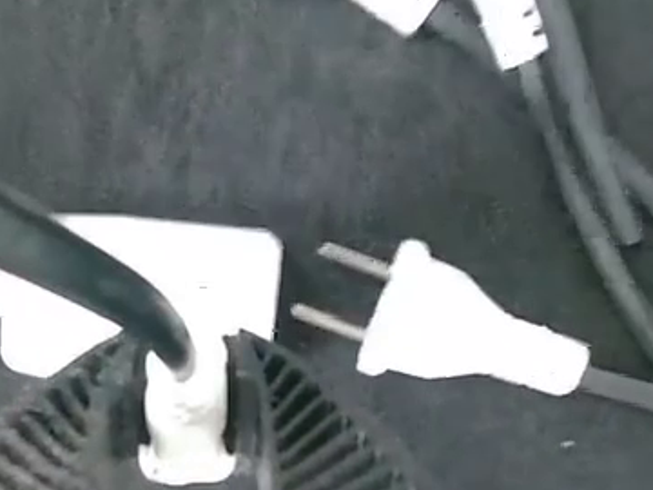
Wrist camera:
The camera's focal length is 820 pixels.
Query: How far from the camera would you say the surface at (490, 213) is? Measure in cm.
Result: That's 15.4 cm.
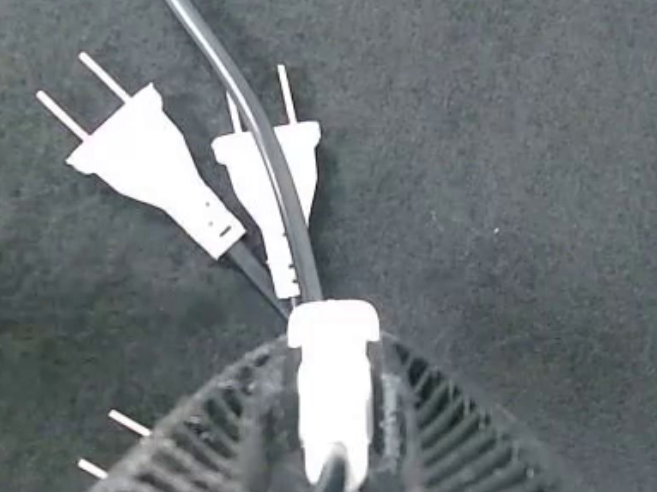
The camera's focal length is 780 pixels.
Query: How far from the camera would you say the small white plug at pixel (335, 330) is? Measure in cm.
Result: That's 12.6 cm.
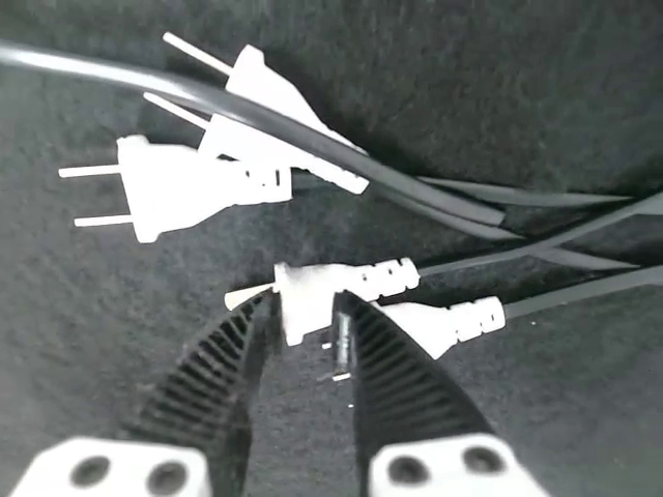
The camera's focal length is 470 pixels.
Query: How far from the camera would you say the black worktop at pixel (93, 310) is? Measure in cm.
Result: That's 12.0 cm.
